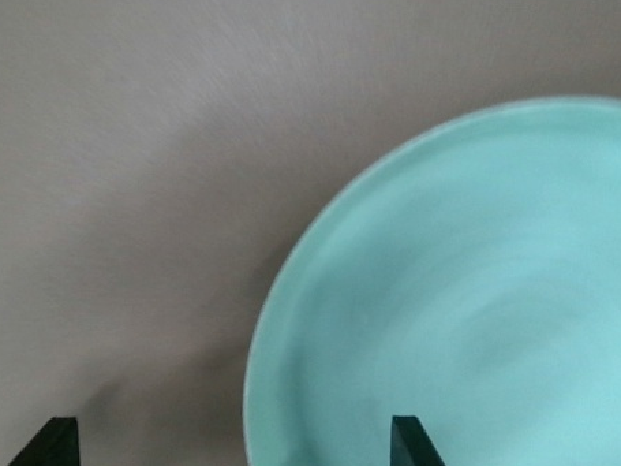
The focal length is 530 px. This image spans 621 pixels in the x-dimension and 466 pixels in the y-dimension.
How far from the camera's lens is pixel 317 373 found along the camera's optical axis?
0.17 metres

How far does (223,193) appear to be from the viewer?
16.6 centimetres

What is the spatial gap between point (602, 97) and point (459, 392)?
105 mm

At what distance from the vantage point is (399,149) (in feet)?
0.53

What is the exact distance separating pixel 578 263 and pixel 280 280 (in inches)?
3.78

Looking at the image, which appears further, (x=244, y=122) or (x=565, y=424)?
(x=565, y=424)

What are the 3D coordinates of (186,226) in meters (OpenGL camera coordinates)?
(-0.040, 0.002, -0.167)

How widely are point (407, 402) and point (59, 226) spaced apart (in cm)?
12.7

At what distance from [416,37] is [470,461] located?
0.14m

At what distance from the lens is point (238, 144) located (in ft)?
0.54

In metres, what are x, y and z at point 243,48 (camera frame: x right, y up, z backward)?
(-0.021, 0.056, -0.160)

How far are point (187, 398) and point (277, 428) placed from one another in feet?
0.10

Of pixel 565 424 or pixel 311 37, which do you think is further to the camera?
pixel 565 424

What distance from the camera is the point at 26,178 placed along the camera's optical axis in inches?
6.30

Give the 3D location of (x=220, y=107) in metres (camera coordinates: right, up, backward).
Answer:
(-0.028, 0.039, -0.162)

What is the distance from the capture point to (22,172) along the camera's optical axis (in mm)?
160

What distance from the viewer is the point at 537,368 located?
0.18 meters

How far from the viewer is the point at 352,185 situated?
0.538 ft

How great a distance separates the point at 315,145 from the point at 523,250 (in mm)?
74

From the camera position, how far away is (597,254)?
0.578ft
